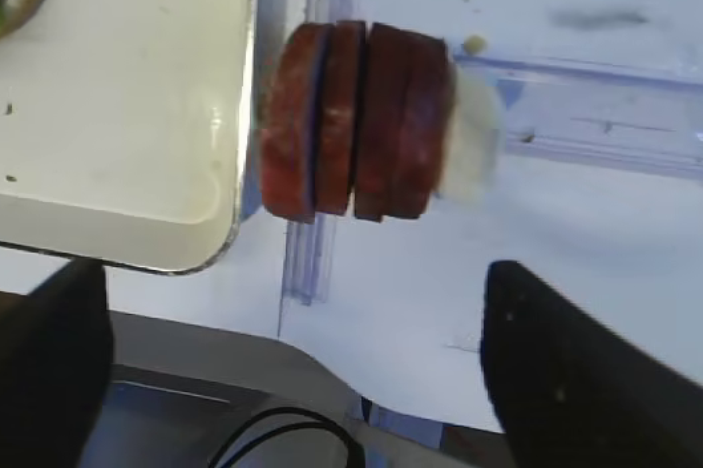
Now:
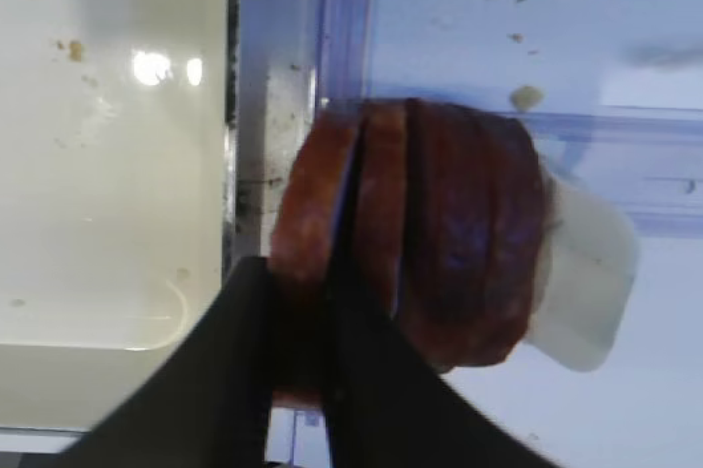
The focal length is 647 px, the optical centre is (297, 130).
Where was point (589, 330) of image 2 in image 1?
[469, 178]
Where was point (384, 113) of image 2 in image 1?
[347, 22]
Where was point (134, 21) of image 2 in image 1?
out of view
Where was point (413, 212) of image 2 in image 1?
[350, 80]
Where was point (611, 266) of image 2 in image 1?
[484, 130]
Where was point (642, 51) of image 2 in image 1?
[562, 14]
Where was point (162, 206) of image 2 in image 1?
[204, 109]
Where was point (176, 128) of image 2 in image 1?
[218, 49]
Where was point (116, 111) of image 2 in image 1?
[179, 33]
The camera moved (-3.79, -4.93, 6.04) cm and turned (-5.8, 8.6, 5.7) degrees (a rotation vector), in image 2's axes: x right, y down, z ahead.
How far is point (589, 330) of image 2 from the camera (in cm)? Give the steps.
In image 1: (469, 178)
Lens distortion: small
Without the rotation = (469, 178) rotated by (5.8, -8.6, -5.7) degrees = (369, 100)
Disparity in y = 100 − 330 = -230 px
Pixels from centre = 100 − 130 = -30 px
Depth = (focal length × move down − pixels from centre × move ahead) ÷ disparity = (647 × (-4.93) − (-30) × 6.04) ÷ (-230) = (-3189.71 − (-181.2)) ÷ (-230) = -3008.51 ÷ (-230) = 13.1 cm
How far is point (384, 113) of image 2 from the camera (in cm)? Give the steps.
In image 1: (347, 22)
Lens distortion: small
Without the rotation = (347, 22) rotated by (5.8, -8.6, -5.7) degrees = (235, -47)
Disparity in y = -47 − 113 = -160 px
Pixels from centre = -47 − 130 = -177 px
Depth = (focal length × move down − pixels from centre × move ahead) ÷ disparity = (647 × (-4.93) − (-177) × 6.04) ÷ (-160) = (-3189.71 − (-1069.08)) ÷ (-160) = -2120.63 ÷ (-160) = 13.3 cm
